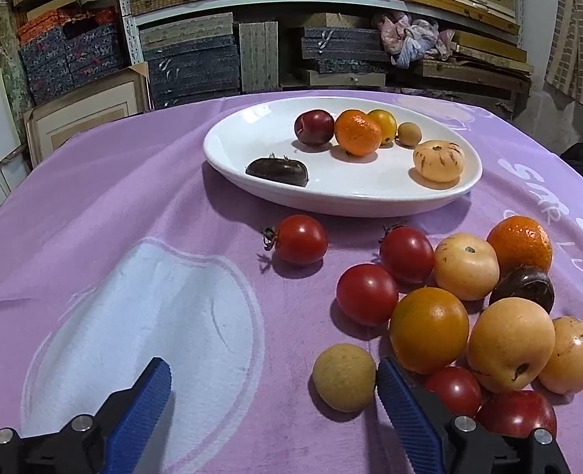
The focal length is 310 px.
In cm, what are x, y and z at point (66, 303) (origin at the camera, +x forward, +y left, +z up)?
(16.7, 15.6, -4.1)

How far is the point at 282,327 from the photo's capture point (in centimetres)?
15.3

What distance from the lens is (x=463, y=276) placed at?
5.68 inches

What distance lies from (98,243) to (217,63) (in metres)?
1.195

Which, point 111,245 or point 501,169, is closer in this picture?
point 111,245

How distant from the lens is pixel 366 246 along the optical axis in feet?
0.653

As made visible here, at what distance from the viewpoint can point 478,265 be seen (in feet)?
0.473

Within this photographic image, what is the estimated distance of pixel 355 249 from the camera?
197 mm

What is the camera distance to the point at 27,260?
0.202 meters

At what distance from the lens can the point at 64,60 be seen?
0.952 metres

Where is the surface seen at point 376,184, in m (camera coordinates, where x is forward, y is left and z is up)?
(0.248, -0.071, 0.045)

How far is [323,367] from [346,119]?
22.4cm

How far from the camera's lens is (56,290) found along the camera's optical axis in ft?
0.577

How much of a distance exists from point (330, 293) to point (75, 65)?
154.6 centimetres

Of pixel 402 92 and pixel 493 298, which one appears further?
pixel 402 92

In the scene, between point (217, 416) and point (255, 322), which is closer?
point (217, 416)

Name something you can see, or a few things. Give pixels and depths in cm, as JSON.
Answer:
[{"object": "plum", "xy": [313, 127], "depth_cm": 28.2}, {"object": "dark tomato", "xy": [279, 172], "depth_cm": 20.0}, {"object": "striped melon", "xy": [439, 160], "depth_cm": 22.8}, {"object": "small yellow fruit", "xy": [343, 377], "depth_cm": 10.9}, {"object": "white oval plate", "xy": [253, 140], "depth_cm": 31.1}]

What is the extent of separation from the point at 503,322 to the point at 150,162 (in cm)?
32.9
